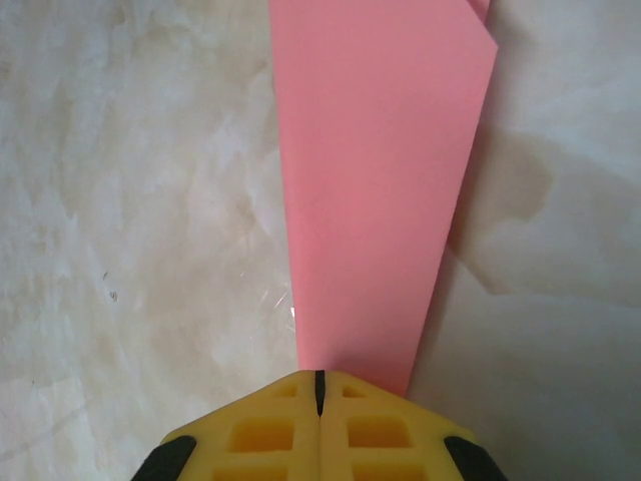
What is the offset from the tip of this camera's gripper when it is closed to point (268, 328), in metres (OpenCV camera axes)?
(-0.015, -0.013, 0.014)

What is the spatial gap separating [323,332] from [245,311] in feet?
0.090

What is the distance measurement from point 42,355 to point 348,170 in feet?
0.580

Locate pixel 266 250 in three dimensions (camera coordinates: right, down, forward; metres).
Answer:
(-0.015, 0.001, 0.108)

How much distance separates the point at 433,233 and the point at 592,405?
0.134ft

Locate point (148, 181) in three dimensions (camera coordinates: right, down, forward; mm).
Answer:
(-61, -22, 140)

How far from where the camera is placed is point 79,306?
0.164 metres

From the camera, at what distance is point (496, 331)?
0.076 m

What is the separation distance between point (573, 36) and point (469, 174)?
0.030m

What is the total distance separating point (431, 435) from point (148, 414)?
10.9 cm

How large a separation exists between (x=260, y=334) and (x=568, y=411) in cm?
7.2

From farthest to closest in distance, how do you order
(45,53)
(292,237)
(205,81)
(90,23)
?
(45,53) > (90,23) > (205,81) > (292,237)

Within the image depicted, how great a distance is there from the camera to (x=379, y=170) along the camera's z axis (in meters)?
0.088

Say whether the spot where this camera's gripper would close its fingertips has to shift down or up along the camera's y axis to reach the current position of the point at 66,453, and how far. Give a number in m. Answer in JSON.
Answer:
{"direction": "down", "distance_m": 0.054}

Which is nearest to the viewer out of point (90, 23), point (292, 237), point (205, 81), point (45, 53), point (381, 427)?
point (381, 427)

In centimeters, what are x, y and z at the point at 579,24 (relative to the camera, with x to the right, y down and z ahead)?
(4.6, -3.9, 7.0)

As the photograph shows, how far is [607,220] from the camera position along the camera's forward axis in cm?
6.7

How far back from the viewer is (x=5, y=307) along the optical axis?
0.679 feet

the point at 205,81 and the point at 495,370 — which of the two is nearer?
the point at 495,370

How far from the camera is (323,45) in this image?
0.317 feet

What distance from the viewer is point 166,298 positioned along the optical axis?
13.2 cm

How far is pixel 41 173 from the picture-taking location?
0.188m

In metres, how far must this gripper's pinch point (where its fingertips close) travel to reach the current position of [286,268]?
0.033

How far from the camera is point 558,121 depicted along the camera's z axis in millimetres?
71

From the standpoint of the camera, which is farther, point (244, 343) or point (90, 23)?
point (90, 23)

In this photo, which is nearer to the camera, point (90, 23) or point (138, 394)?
point (138, 394)

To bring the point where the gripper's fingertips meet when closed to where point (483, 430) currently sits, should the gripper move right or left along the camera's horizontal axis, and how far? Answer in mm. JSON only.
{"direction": "right", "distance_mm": 31}
